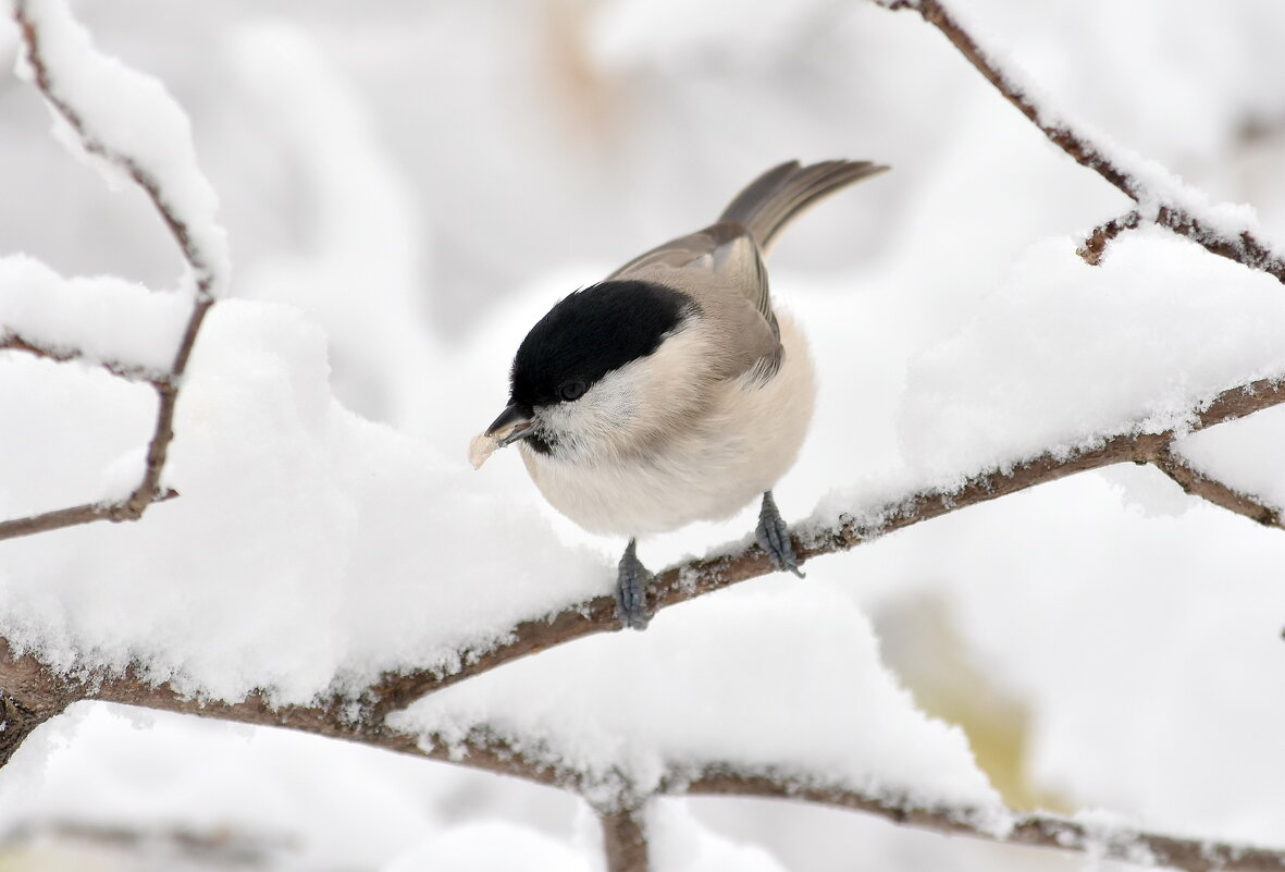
how wide the small songbird is? Give it in centimetres. Tell me briefly. -> About 5.4 centimeters across.
I want to know how far the small songbird is from the camera. Give it in centimetres. Tell me briefly. -> The depth is 33.6 centimeters.
